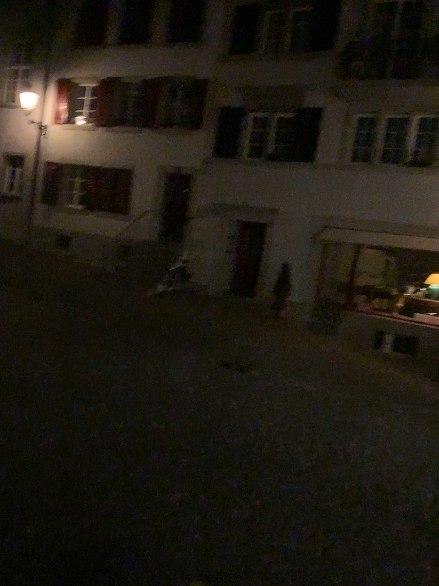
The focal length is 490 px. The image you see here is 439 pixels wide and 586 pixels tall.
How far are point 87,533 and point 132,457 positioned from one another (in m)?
1.03

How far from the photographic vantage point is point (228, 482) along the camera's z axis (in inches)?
140

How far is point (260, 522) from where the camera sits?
3.10 meters

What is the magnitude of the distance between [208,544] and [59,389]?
2.30 m

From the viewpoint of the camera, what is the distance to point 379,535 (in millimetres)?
3275

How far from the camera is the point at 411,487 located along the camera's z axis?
4.28m

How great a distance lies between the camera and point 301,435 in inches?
194

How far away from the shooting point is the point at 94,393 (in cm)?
465

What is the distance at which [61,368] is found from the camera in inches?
196

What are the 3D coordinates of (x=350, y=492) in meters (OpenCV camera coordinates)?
(1.04, 1.63, 3.87)

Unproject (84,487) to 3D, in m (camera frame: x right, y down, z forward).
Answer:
(-0.83, 1.25, 3.03)

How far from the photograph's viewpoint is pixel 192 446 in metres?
4.05

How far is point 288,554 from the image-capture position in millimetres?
2844

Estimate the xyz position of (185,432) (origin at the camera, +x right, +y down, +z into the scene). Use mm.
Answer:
(-295, 1283, 4289)
